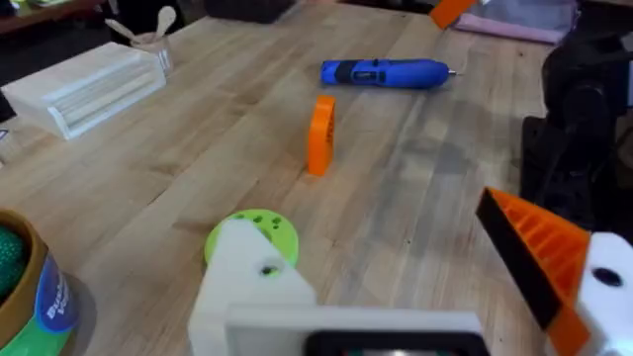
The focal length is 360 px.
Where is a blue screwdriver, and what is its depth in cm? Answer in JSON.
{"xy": [392, 73], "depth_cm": 58.6}
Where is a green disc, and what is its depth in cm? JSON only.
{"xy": [271, 222], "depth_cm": 36.9}
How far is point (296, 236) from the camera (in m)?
0.358
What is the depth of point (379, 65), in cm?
59.1
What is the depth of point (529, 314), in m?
0.314
